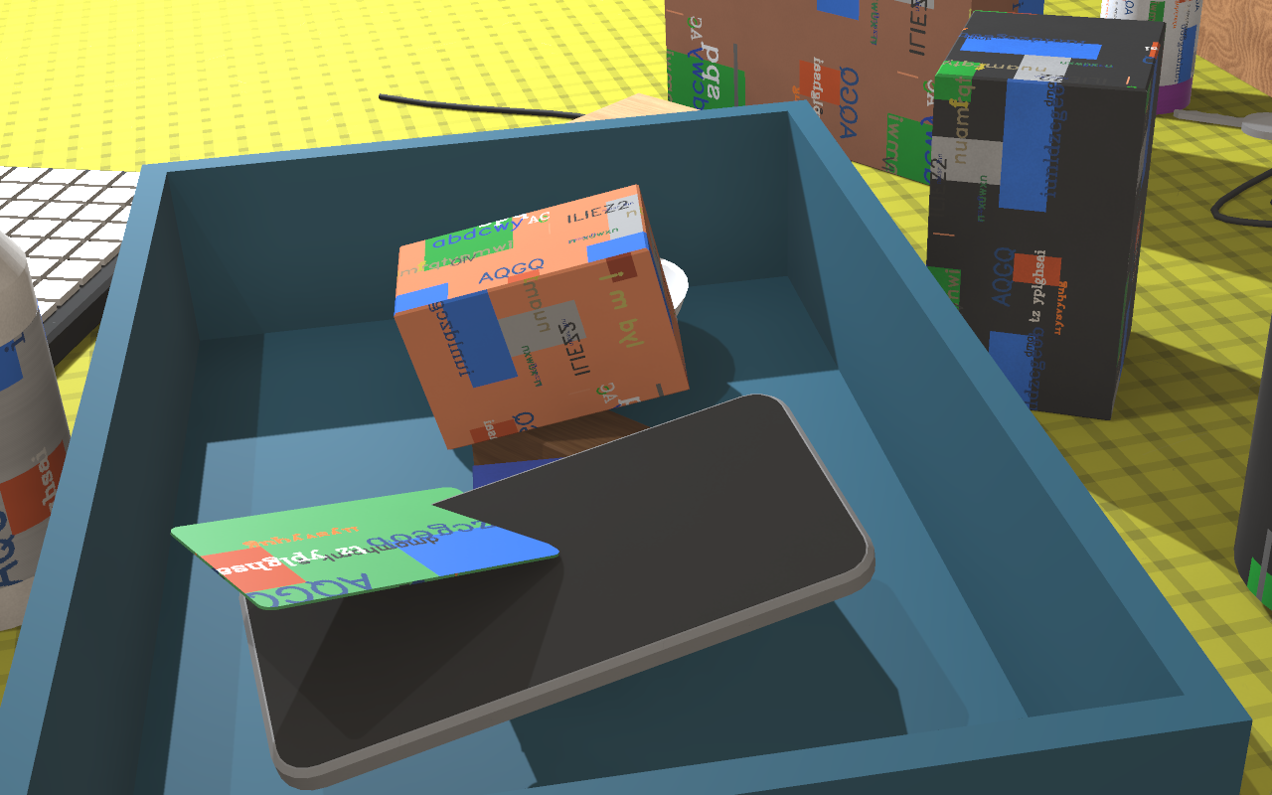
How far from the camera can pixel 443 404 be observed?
1.746 ft

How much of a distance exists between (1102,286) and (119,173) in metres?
0.464

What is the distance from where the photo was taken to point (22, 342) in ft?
1.613

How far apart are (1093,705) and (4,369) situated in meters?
0.314

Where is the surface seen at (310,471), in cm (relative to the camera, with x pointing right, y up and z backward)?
(-11.2, -2.6, -58.4)

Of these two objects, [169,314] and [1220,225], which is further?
[1220,225]

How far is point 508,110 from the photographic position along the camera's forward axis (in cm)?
88.8

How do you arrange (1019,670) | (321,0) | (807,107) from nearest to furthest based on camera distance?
1. (1019,670)
2. (807,107)
3. (321,0)

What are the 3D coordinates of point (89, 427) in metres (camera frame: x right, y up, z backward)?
(-0.153, -0.008, -0.473)

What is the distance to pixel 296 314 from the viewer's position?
67.4 centimetres

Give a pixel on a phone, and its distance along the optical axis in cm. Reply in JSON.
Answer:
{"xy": [575, 619], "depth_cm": 42.7}

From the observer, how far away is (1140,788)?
352 millimetres

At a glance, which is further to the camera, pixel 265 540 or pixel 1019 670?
pixel 1019 670

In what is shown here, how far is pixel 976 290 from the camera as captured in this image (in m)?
0.588

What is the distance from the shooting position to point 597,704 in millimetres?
471

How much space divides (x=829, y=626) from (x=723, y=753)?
0.063 m

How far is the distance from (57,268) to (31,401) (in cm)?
22.2

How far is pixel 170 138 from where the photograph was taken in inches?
34.65
